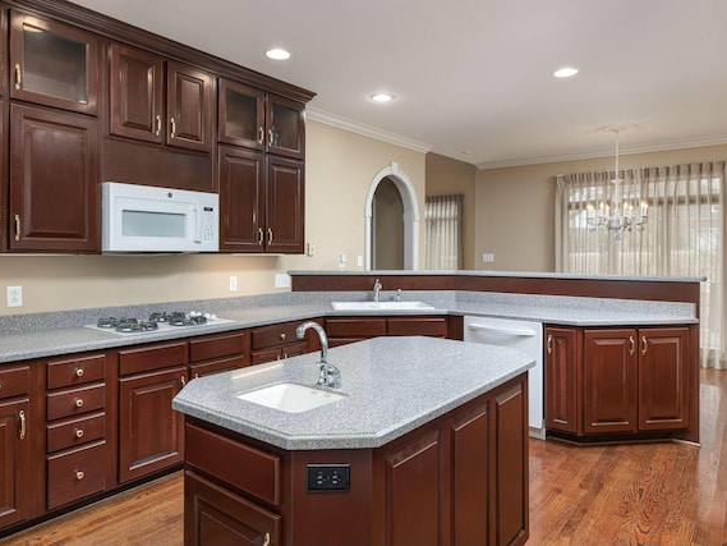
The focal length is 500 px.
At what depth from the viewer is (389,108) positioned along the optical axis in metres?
4.52

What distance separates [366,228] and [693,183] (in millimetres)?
3941

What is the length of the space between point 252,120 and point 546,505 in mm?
3093

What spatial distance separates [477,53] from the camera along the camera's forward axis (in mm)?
3280

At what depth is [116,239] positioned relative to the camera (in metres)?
2.78

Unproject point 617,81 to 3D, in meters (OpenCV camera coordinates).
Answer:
(1.93, -1.46, 3.87)

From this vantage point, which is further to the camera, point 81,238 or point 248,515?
point 81,238

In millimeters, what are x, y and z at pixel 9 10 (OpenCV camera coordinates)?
(-1712, -1267, 2400)

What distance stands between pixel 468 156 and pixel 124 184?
5032mm

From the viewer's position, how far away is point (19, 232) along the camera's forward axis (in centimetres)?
247

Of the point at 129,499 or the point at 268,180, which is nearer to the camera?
the point at 129,499

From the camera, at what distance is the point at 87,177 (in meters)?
2.73

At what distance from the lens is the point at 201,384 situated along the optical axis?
175 cm

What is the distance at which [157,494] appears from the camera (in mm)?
2724

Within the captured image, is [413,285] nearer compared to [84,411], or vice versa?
[84,411]

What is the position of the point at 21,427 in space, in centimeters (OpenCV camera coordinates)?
(-156, 70, 226)

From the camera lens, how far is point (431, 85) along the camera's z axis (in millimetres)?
3905

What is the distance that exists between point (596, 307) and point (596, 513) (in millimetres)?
1797

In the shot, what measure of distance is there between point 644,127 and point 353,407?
5.18 meters

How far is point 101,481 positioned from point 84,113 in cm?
195

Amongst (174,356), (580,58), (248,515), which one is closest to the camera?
(248,515)

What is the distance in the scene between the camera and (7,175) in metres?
2.43

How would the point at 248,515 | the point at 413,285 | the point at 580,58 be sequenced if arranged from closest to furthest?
the point at 248,515 → the point at 580,58 → the point at 413,285
